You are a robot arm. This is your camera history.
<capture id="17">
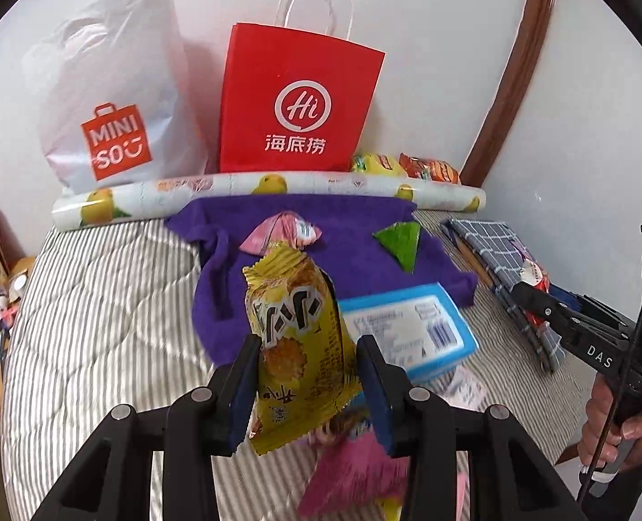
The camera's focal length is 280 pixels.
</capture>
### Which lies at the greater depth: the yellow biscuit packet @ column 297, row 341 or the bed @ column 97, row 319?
The farther one is the bed.

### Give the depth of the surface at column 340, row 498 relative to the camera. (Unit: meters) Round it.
The depth is 0.12 m.

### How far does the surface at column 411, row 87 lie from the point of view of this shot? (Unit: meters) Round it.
Somewhere near 0.50 m.

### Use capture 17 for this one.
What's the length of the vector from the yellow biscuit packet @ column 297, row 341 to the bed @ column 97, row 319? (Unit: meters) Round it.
They're about 0.26 m apart.

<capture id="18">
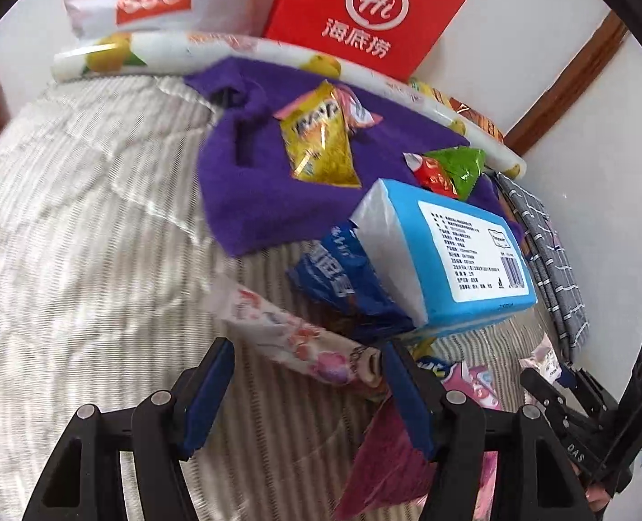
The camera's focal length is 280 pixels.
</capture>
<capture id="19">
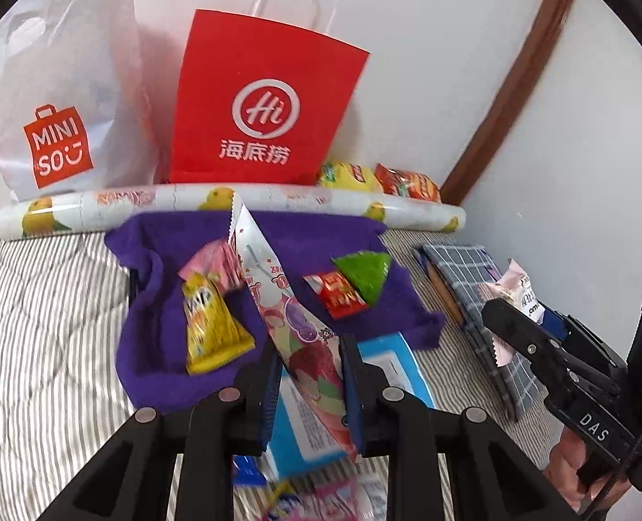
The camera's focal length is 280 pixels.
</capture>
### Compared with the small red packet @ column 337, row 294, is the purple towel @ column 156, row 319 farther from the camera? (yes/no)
No.

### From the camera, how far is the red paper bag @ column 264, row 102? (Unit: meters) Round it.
Close to 0.30 m.

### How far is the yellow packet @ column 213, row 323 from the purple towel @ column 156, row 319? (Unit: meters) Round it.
~0.07 m

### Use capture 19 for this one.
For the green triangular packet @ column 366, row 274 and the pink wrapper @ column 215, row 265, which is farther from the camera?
The green triangular packet lies farther out.

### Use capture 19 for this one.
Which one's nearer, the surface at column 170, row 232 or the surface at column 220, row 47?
The surface at column 220, row 47 is closest.

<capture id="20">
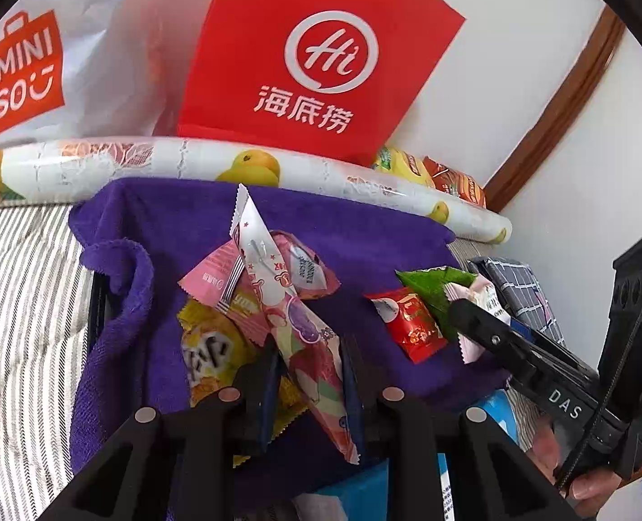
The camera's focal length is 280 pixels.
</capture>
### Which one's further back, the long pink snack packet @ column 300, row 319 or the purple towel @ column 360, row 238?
The purple towel, it's more distant.

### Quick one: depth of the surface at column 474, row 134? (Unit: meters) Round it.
The surface at column 474, row 134 sits about 0.46 m away.

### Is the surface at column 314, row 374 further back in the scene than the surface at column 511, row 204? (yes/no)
No.

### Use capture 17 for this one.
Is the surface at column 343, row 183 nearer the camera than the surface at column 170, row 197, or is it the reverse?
It looks like the surface at column 170, row 197 is nearer.

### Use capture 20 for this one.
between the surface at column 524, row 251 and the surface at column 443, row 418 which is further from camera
The surface at column 524, row 251 is the more distant one.

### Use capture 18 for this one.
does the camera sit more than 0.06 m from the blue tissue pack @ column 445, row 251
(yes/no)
Yes.

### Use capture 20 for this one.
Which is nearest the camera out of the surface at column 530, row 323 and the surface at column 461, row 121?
That would be the surface at column 530, row 323.

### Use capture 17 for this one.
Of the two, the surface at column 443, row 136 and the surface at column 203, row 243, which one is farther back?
The surface at column 443, row 136 sits farther back.

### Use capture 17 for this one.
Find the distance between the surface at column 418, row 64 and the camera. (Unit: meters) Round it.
It's 0.46 m away.

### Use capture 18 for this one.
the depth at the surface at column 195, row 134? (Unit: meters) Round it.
That's 0.19 m.

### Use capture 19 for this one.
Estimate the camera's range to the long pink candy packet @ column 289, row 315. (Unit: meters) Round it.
I'd say 0.11 m.

